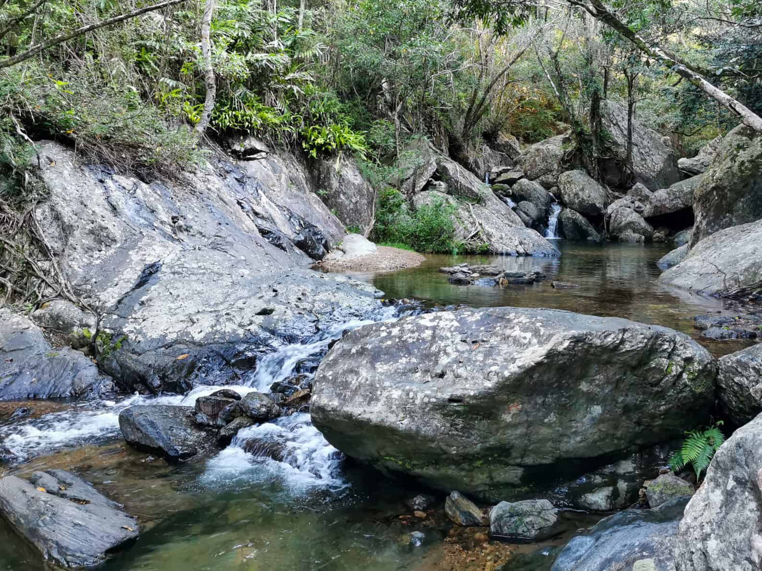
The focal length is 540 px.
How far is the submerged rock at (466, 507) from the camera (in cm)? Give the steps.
Endpoints: (446, 497), (485, 525)
Real size ≈ 30.4 cm
Size in pixels = sqrt((485 - 446)^2 + (525 - 497)^2) = 48 px
Distance from the camera = focal length * real size / size in pixels = 540 * 30.4 / 48 = 342.0 cm
